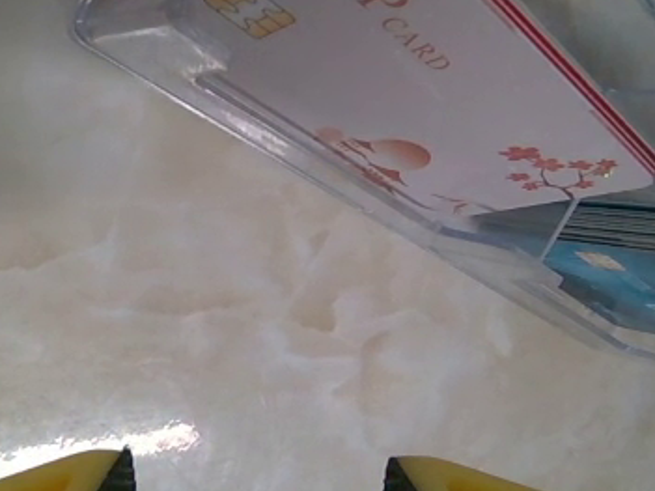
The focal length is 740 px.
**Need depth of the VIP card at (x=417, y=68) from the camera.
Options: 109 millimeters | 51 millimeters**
109 millimeters

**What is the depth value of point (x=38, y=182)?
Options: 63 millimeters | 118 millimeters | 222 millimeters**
118 millimeters

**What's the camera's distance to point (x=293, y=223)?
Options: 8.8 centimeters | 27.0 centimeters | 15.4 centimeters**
15.4 centimeters

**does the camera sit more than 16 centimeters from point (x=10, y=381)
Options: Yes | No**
No

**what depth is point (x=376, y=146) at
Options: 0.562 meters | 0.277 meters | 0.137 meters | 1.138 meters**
0.137 meters

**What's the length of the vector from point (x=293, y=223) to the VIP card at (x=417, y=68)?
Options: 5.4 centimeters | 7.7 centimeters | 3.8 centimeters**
5.4 centimeters

